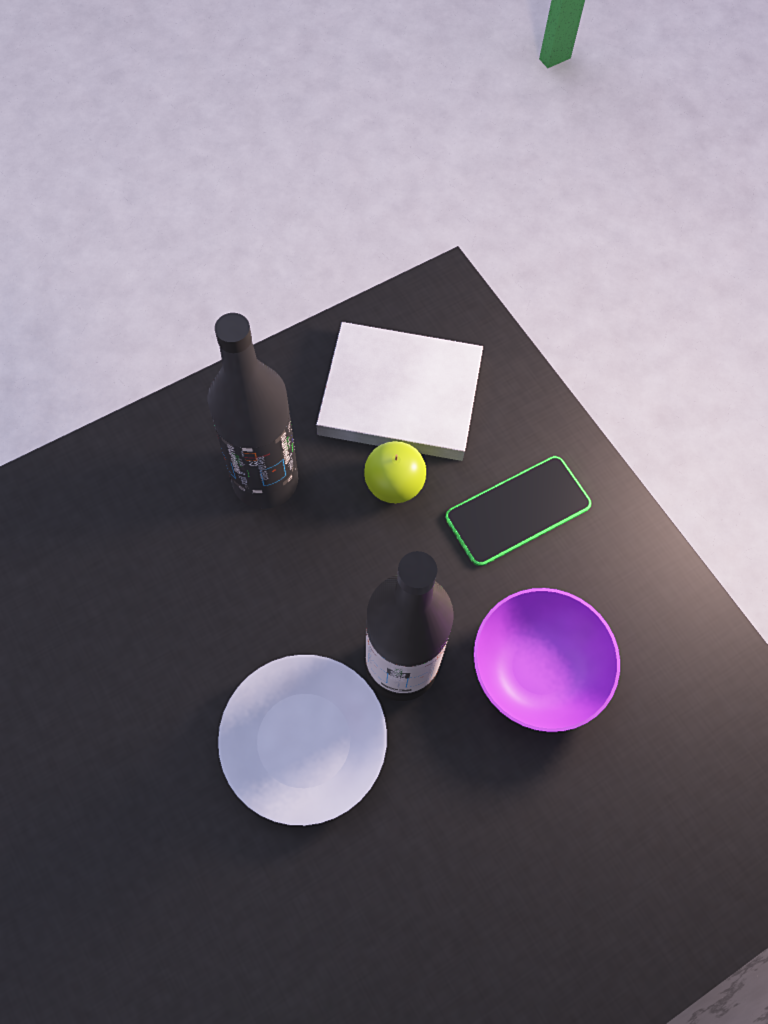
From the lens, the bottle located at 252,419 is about 87.4 cm away.
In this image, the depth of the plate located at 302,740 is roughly 94.9 cm.
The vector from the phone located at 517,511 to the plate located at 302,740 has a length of 34.6 cm.
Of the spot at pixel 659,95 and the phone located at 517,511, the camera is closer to the phone located at 517,511.
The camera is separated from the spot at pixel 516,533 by 104.0 cm.
